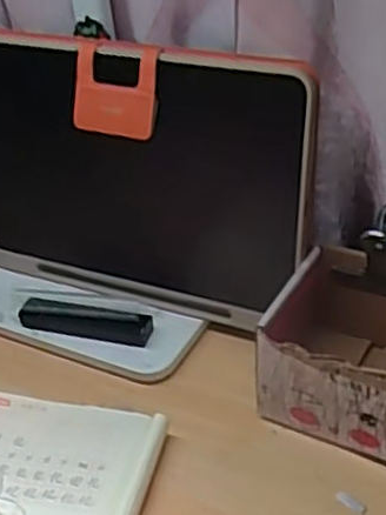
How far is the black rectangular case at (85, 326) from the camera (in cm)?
64.4
